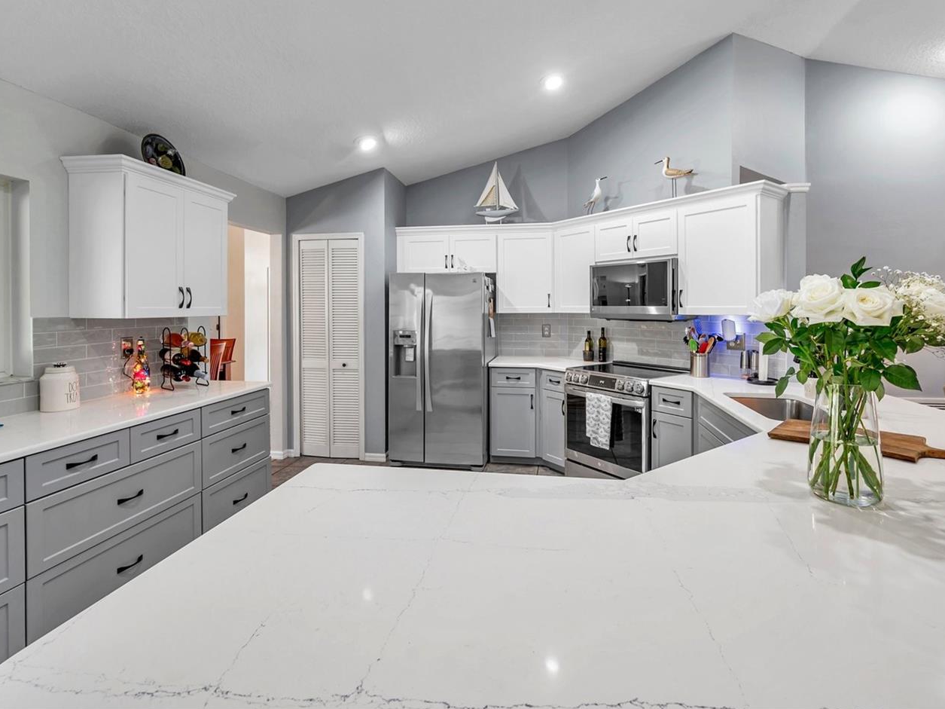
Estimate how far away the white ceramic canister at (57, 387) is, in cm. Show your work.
Edges: (59, 363), (59, 412)
True size ≈ 23.5 cm
Size in the image = 412 - 363 = 49 px
Focal length ≈ 480 px
Distance from the camera = focal length · true size / size in the image = 480 · 23.5 / 49 = 230.2 cm
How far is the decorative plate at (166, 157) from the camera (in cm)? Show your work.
Edges: (140, 150), (185, 166)
True size ≈ 27.8 cm
Size in the image = √((185 - 140)² + (166 - 150)²) = 48 px
Distance from the camera = focal length · true size / size in the image = 480 · 27.8 / 48 = 278.0 cm
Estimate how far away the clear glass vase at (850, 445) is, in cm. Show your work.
Edges: (845, 384), (845, 506)
True size ≈ 27.2 cm
Size in the image = 506 - 384 = 122 px
Distance from the camera = focal length · true size / size in the image = 480 · 27.2 / 122 = 107.0 cm
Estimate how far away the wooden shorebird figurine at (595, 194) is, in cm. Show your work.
Edges: (605, 176), (589, 213)
True size ≈ 35.5 cm
Size in the image = √((605 - 589)² + (213 - 176)²) = 40 px
Distance from the camera = focal length · true size / size in the image = 480 · 35.5 / 40 = 426.0 cm
